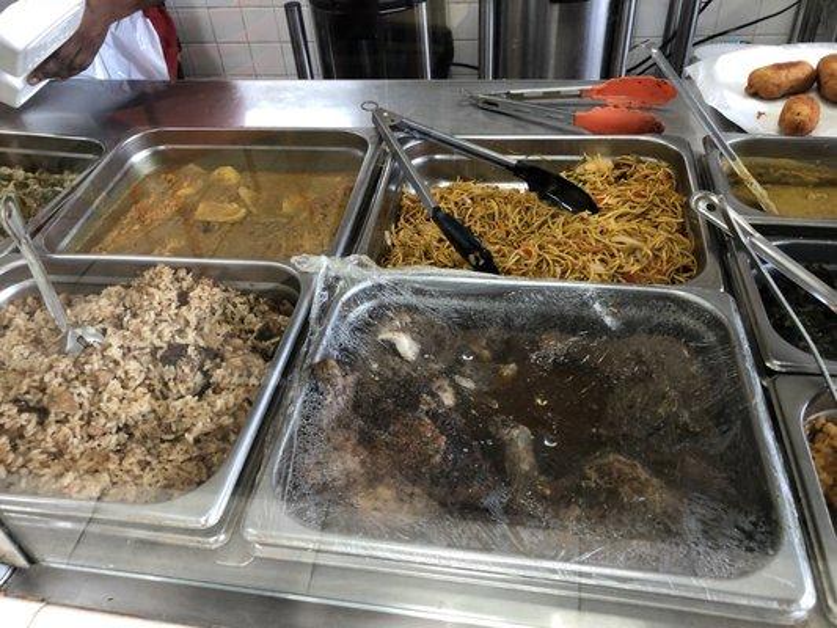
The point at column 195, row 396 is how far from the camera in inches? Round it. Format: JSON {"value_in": 44}
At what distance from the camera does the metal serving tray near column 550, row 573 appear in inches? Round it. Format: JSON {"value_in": 36}
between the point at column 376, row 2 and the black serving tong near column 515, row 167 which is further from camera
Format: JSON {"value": "point at column 376, row 2"}
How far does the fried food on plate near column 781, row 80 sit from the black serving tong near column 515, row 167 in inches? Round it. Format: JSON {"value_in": 20}
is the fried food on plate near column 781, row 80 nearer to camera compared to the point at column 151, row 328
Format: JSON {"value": false}
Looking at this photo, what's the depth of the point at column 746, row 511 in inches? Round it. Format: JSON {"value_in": 37}
